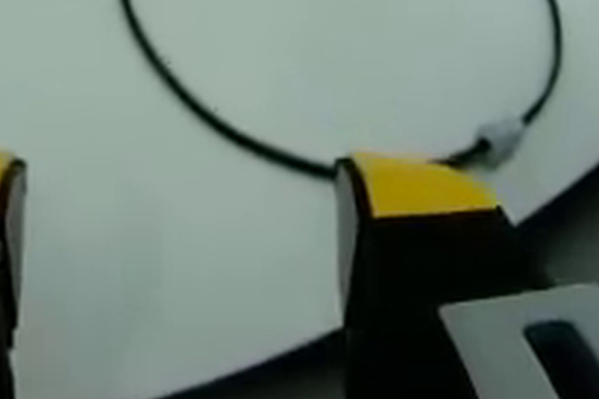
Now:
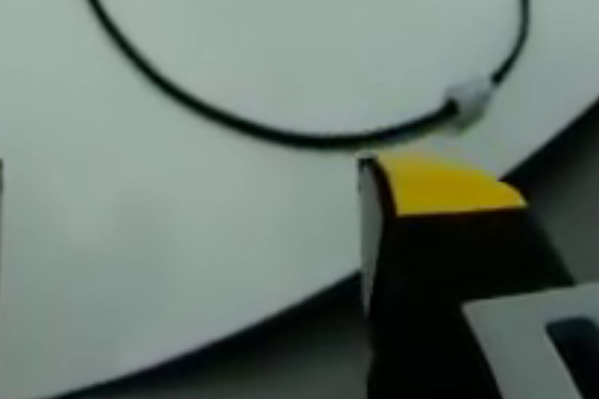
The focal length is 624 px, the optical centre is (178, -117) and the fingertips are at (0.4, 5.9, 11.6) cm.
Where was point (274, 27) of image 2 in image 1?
[311, 59]
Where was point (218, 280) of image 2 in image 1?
[240, 307]
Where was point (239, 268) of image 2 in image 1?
[266, 297]
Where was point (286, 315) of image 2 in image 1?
[312, 347]
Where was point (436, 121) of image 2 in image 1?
[466, 160]
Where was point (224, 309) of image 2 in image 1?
[246, 338]
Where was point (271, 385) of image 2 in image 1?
out of view
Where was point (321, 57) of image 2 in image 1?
[356, 90]
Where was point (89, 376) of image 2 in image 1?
out of view
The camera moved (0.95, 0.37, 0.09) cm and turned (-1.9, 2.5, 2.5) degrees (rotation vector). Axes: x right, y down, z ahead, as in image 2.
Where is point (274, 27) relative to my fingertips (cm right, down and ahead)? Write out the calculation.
In image 1: (311, 59)
Lens distortion: too large to triangulate
Depth ~ 35.1 cm
Right of the camera ~ 5.6 cm
Down from the camera ~ 8.4 cm
Offset = (right, down, depth) - fingertips = (5.6, 8.4, 35.1) - (0.4, 5.9, 11.6) = (5.2, 2.5, 23.5) cm
Between the fingers? no
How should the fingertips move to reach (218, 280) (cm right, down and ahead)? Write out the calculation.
In image 1: (240, 307)
Lens distortion: too large to triangulate
Depth ~ 23.5 cm
Right of the camera ~ 1.8 cm
Down from the camera ~ 17.6 cm
Offset = (right, down, depth) - fingertips = (1.8, 17.6, 23.5) - (0.4, 5.9, 11.6) = (1.4, 11.7, 11.9) cm
Between the fingers? no
